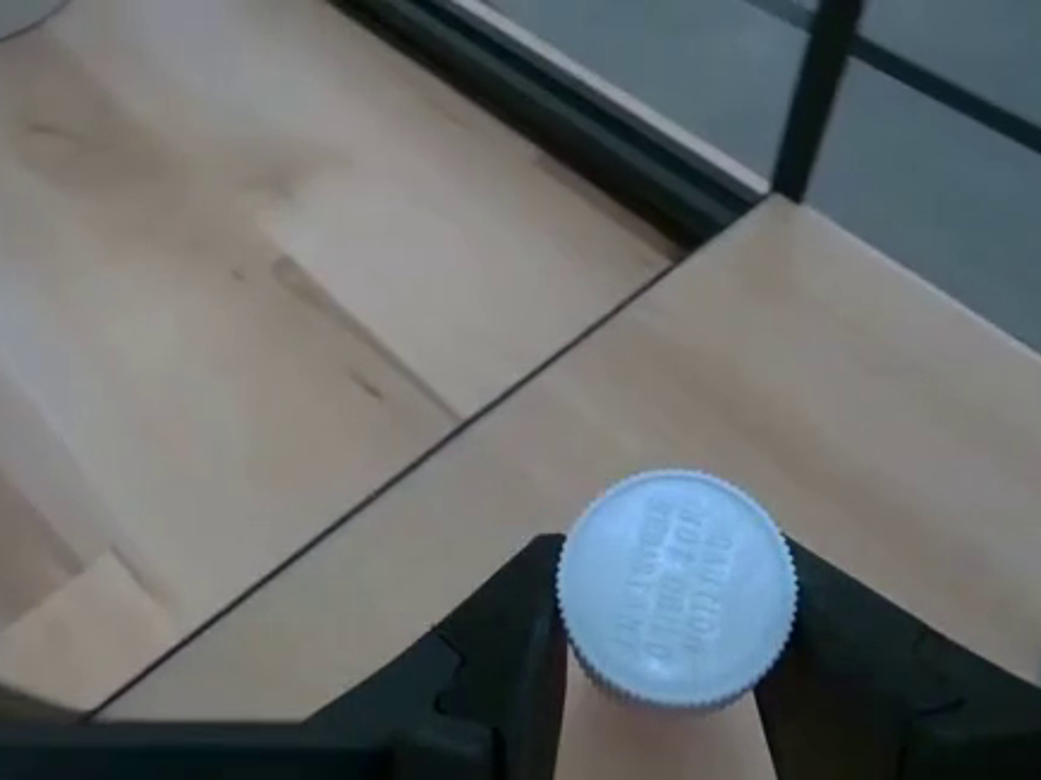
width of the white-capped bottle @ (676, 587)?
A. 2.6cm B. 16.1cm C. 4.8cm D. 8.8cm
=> A
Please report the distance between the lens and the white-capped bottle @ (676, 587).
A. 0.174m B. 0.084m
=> B
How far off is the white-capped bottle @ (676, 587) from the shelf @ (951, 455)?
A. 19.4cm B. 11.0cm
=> B
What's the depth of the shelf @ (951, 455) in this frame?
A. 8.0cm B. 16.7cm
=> B
